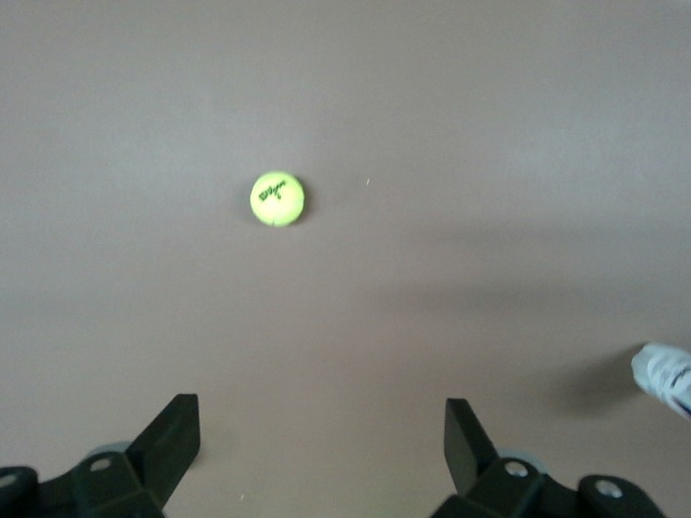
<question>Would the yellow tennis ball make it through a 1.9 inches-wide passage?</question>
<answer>no</answer>
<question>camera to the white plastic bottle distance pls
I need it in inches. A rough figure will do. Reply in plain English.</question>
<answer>Roughly 22 inches.</answer>
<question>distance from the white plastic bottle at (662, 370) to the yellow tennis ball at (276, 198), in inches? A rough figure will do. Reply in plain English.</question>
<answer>approx 22 inches</answer>
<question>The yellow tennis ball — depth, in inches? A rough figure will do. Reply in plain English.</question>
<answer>About 21 inches.</answer>
